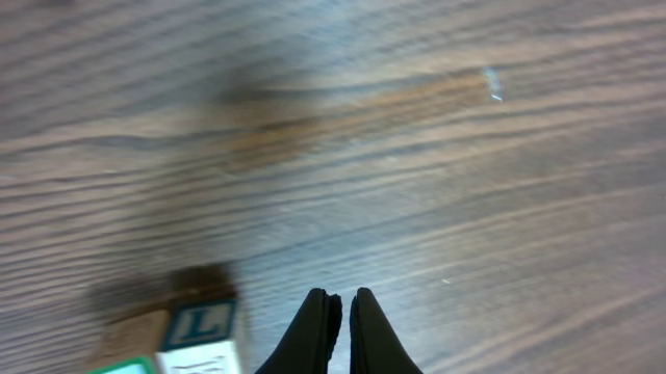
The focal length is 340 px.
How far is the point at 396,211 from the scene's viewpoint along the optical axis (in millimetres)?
166

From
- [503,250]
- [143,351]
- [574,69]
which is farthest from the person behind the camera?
[503,250]

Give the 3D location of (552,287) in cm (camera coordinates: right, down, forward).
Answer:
(12.7, 5.8, 19.5)

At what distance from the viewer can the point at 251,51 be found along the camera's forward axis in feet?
0.446

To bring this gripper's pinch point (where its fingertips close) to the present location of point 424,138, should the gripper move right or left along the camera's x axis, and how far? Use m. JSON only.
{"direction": "right", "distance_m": 0.043}

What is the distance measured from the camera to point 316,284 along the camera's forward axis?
0.559 feet

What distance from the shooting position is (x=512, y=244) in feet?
0.598

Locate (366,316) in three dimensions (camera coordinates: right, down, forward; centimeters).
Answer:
(0.7, 2.8, 7.4)

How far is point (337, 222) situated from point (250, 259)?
45mm

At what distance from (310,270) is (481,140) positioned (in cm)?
10.4

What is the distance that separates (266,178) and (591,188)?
6.73 inches

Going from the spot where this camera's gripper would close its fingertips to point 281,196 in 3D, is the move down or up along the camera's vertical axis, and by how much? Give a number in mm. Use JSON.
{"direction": "up", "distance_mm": 30}

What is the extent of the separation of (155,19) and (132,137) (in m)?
0.047

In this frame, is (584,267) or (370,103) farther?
(584,267)

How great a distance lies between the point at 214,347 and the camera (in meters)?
0.137

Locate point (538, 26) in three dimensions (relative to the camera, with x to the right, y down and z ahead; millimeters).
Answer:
(92, -73, 151)

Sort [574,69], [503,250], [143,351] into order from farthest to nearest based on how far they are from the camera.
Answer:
[503,250] > [574,69] > [143,351]

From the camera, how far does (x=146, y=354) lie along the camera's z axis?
0.134 meters

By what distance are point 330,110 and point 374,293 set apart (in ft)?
0.317

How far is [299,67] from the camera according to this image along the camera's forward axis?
0.461 ft

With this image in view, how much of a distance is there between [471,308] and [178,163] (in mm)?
171

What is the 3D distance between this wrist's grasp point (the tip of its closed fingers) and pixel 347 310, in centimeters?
8.9

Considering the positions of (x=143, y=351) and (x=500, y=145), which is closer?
(x=143, y=351)

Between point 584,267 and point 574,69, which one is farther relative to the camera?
point 584,267

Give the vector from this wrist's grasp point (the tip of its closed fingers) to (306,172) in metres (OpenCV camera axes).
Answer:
(-0.012, -0.040, 0.058)

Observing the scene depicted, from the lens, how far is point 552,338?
0.207 metres

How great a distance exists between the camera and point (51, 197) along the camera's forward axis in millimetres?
139
